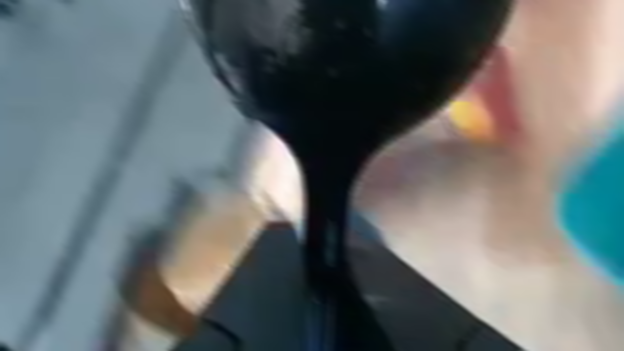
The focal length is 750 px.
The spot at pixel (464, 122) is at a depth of 39.1 centimeters.
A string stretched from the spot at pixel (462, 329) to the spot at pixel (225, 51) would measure 4.2 centimeters.
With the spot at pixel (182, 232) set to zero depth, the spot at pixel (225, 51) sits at -28.3 centimeters.
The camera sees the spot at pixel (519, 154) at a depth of 40.9 centimeters.
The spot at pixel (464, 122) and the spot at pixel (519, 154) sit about 4.0 centimeters from each other.
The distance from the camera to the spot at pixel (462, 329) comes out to 7.5 centimeters.
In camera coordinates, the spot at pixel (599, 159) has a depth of 31.8 centimeters.
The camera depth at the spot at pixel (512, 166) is 40.7 centimeters.
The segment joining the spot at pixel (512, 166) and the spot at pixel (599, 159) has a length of 9.0 centimeters.
